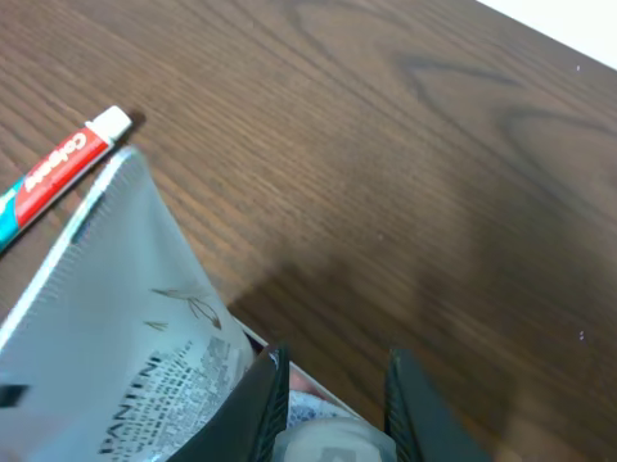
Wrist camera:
Input: What is the direct line distance between the spot at pixel <193, 185> and the spot at pixel <339, 170> (metres)? Round it.
Output: 0.10
Input: Report the depth value at the spot at pixel <246, 307>. [metres] Round it.
Output: 0.27
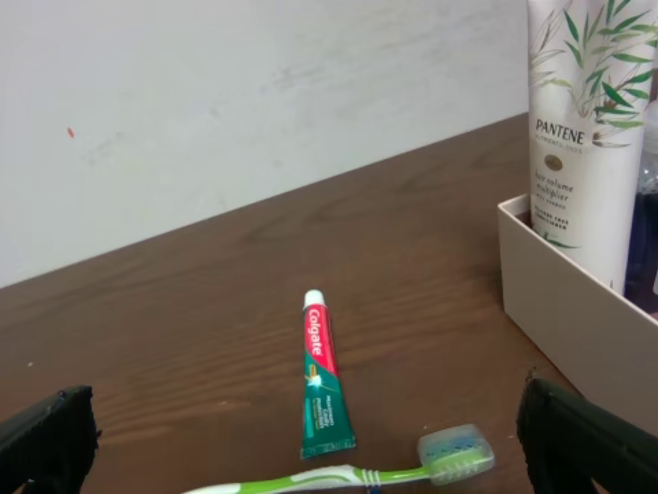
Input: What is the direct line distance between the spot at pixel <521, 261> and the spot at pixel <66, 133> (metres)? Round it.
Output: 0.53
Input: Report the depth value at the spot at pixel <270, 100>. [metres] Round it.
Output: 0.56
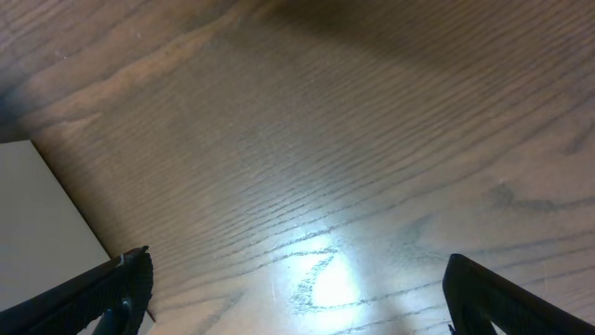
Input: What is the direct line distance between the spot at pixel <140, 153> and the spot at pixel <373, 321> (metres)? Round it.
Output: 0.23
Input: Report the depth value at the spot at pixel <479, 210>. [metres] Round it.
Output: 0.22
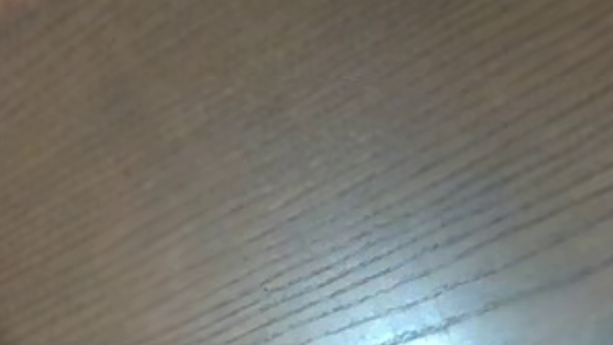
Input: What is the direct line distance between the spot at pixel <271, 182> and the spot at pixel <135, 50> (metres)? Round it.
Output: 0.06
Input: Report the depth value at the spot at pixel <347, 75>. [metres] Round it.
Output: 0.22
